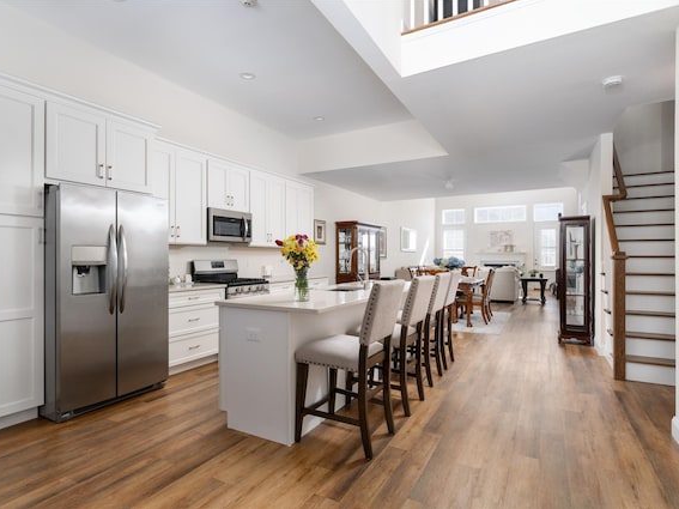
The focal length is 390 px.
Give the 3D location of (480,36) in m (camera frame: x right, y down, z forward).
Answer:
(1.00, -1.54, 2.79)

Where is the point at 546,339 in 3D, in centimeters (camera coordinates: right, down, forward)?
(271, 111, 518)

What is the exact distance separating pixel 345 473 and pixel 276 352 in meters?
0.76

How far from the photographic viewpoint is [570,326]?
504cm

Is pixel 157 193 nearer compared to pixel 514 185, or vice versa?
pixel 157 193

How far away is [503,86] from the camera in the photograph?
3.22m

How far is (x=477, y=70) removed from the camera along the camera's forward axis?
9.70 feet

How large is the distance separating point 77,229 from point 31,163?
0.50 meters

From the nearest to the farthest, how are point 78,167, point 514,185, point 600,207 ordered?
point 78,167 → point 600,207 → point 514,185

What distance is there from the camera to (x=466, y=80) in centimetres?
312

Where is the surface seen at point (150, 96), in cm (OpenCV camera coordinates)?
(-190, -158, 391)

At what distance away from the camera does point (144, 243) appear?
3.13 meters

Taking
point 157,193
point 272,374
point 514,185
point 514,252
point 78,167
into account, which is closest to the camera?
point 272,374

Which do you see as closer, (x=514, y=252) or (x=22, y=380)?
(x=22, y=380)

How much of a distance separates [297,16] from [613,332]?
386 cm

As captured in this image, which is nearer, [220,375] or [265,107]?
[220,375]

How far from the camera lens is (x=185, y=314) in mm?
3718

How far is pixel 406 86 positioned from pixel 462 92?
19.9 inches

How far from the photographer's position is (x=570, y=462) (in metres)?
2.13

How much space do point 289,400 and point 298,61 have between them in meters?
2.95

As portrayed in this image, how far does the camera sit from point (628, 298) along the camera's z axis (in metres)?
3.98

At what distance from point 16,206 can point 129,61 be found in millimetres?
1888

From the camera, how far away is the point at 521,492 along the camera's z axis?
6.10 feet
